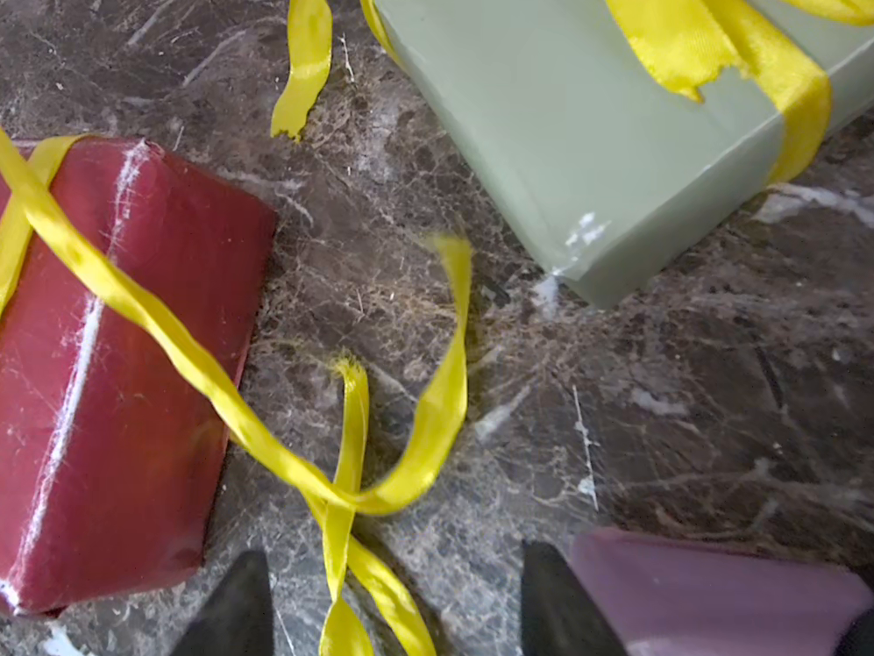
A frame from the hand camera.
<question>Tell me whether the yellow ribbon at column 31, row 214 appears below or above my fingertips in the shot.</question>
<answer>Above.</answer>
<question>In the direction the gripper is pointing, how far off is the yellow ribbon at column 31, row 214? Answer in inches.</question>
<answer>3.8 in.</answer>
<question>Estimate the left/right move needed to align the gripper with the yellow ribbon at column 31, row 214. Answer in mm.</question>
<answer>109 mm left.</answer>
